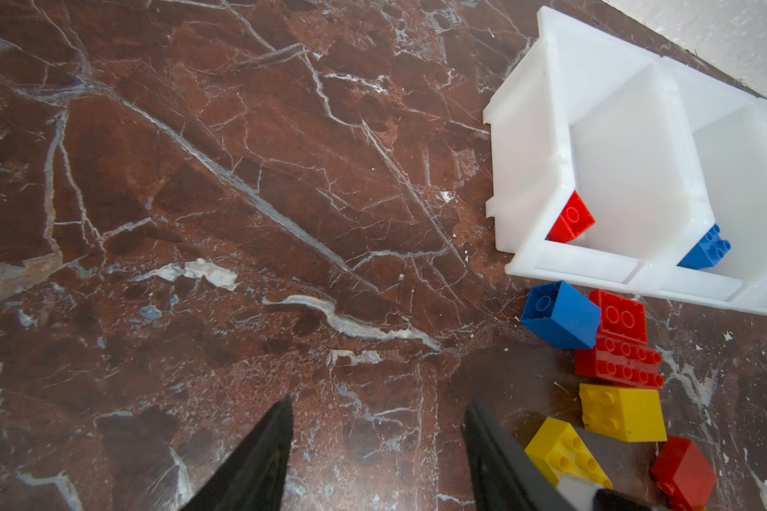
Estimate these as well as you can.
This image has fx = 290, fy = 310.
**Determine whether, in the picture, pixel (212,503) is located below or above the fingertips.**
below

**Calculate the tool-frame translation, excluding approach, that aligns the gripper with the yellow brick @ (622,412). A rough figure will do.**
right: 17 centimetres / down: 10 centimetres

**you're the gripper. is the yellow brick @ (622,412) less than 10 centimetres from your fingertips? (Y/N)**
N

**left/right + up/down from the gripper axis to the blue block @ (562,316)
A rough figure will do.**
right: 13 centimetres / down: 4 centimetres

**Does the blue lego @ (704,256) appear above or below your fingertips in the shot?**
above

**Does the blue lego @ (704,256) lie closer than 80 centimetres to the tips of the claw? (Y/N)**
Y

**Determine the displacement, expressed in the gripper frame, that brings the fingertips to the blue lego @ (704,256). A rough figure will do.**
right: 29 centimetres / down: 3 centimetres / forward: 16 centimetres

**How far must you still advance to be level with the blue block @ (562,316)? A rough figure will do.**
10 centimetres

